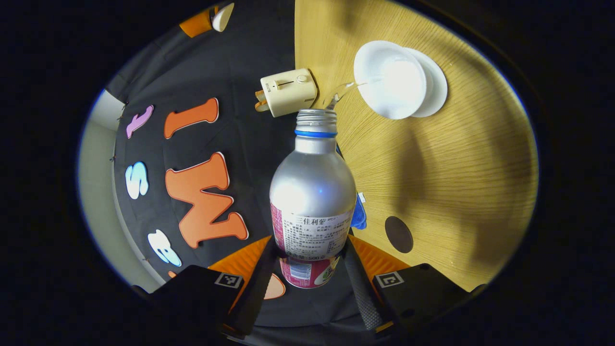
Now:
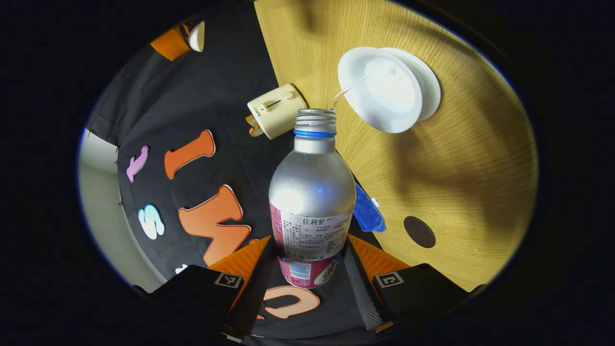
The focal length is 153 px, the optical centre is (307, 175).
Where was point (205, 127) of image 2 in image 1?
[214, 95]
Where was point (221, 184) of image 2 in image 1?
[215, 150]
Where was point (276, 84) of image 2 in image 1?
[293, 67]
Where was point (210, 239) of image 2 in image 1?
[191, 205]
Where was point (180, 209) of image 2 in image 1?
[169, 170]
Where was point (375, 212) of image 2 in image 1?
[360, 207]
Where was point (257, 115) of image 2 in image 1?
[267, 91]
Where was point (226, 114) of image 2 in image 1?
[237, 86]
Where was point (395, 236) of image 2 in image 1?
[374, 235]
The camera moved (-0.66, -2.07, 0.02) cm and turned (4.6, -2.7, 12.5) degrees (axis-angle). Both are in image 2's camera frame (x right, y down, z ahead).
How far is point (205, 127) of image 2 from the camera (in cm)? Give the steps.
Match in image 1: (214, 95)
Lens distortion: too large to triangulate
Depth ≈ 46.9 cm
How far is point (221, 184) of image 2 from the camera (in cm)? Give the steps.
Match in image 1: (215, 150)
Lens distortion: too large to triangulate
Depth ≈ 53.0 cm
